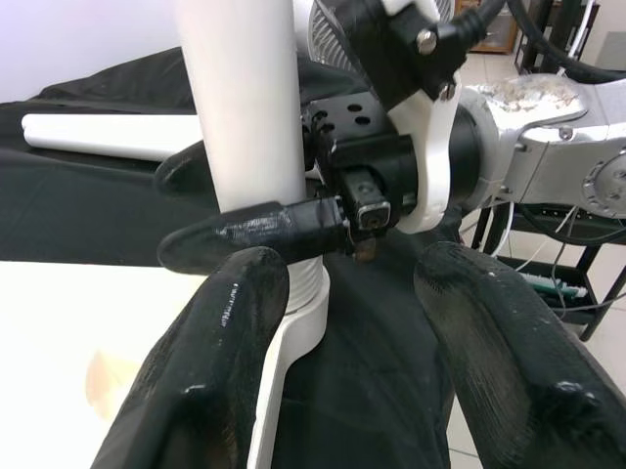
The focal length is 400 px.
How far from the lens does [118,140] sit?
0.400m

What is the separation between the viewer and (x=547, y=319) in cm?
6.3

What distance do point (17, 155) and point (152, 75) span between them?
214 millimetres

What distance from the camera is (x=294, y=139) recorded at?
0.515 ft

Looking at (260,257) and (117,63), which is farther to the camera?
(117,63)

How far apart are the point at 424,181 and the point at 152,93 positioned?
19.78 inches

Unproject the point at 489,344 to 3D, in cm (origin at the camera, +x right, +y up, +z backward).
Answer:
(2.9, -1.8, -6.6)

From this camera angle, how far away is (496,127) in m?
0.166

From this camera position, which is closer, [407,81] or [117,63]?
[407,81]

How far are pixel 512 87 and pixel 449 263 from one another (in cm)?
13.4

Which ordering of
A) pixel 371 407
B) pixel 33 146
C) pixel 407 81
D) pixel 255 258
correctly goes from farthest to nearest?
1. pixel 33 146
2. pixel 371 407
3. pixel 407 81
4. pixel 255 258

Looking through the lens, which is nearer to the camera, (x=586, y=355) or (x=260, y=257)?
(x=586, y=355)

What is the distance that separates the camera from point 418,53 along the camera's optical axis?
123 mm

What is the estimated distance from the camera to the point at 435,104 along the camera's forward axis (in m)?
0.139

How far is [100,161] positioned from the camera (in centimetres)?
41.5

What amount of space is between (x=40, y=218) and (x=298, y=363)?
0.272 meters

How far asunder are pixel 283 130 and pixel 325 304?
0.120 m

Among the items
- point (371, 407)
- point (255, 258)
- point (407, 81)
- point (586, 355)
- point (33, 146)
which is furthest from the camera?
point (33, 146)

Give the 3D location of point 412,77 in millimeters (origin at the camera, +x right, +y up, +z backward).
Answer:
(31, 51, -131)

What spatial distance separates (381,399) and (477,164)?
0.140 metres

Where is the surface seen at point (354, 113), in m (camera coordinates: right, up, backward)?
(0.016, 0.050, -0.166)

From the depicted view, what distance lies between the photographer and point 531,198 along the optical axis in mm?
188

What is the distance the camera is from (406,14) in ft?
0.390
